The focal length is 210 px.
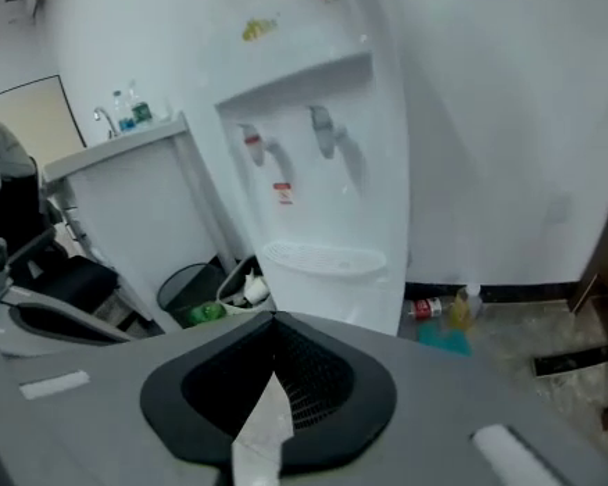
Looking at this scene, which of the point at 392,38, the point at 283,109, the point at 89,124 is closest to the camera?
the point at 392,38

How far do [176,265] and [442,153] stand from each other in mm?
924

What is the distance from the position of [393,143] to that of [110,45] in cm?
119.3

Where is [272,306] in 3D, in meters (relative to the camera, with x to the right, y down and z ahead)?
(-0.091, 0.193, 0.633)

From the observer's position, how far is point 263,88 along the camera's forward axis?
0.740 feet

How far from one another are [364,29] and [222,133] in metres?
0.25

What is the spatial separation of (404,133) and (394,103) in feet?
0.12

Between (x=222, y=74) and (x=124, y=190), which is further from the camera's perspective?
(x=124, y=190)

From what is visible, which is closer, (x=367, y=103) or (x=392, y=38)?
(x=392, y=38)

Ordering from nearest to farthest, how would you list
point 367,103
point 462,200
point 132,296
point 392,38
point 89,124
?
point 392,38
point 367,103
point 462,200
point 132,296
point 89,124

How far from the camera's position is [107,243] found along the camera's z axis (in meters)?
0.48

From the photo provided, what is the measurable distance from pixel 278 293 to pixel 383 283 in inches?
9.89

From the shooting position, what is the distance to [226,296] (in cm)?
69.6

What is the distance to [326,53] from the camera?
0.568ft

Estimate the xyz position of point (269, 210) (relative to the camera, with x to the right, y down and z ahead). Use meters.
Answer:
(-0.063, -0.060, 0.385)

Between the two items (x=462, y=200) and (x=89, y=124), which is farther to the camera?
(x=89, y=124)

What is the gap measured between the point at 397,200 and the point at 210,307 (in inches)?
26.50

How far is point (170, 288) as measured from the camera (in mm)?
701

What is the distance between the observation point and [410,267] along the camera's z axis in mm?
673

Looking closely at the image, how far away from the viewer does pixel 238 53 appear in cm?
19.9

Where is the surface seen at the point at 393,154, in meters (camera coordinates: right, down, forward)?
(0.108, -0.100, 0.227)

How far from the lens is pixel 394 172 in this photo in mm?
239

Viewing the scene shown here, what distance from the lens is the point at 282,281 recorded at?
460 mm
